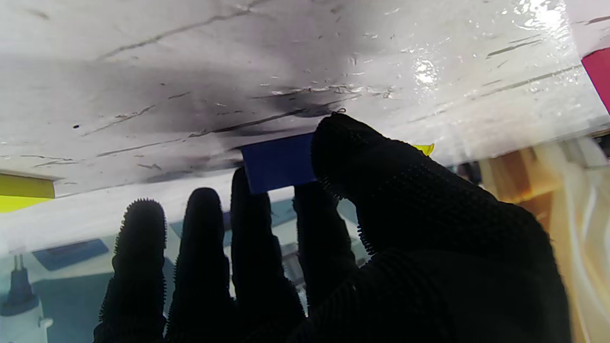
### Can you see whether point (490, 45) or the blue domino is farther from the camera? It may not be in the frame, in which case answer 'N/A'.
the blue domino

